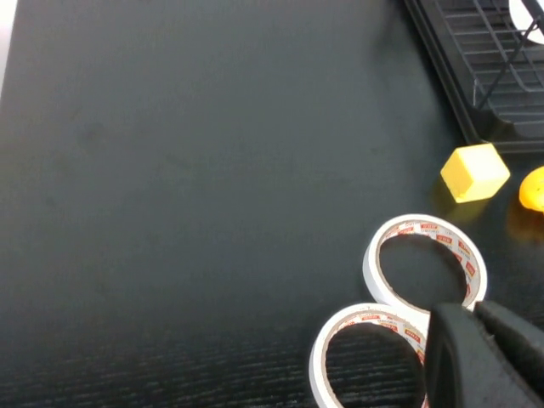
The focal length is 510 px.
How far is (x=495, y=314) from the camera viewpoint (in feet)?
0.34

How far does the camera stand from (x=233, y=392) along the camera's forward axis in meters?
0.35

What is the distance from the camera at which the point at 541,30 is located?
1.362ft

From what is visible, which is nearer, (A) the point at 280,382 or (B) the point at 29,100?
(A) the point at 280,382

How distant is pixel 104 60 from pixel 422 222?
33.7cm

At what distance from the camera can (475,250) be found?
41.1 centimetres

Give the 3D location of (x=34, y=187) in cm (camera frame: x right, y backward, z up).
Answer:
(-18.8, -41.6, 1.9)

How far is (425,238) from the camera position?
0.43 metres

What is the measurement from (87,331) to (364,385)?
0.638 ft

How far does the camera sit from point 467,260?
16.40 inches

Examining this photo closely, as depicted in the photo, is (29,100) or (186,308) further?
(29,100)

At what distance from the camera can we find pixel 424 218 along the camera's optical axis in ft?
1.39

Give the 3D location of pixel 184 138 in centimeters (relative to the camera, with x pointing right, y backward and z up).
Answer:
(-7.5, -46.3, 6.5)

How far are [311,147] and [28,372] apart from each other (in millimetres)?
291

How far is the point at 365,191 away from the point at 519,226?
137 millimetres

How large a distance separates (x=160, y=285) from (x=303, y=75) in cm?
27.0

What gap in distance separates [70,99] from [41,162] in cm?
7.6

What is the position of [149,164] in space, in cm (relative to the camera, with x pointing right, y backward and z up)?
(-10.3, -44.2, 4.0)

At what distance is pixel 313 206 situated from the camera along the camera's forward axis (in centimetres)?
43.8

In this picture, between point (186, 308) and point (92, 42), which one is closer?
point (186, 308)

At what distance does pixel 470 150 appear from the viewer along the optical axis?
450mm

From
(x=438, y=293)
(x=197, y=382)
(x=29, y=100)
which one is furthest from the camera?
(x=29, y=100)

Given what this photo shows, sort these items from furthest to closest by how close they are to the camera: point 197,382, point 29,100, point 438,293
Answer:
point 29,100 → point 438,293 → point 197,382
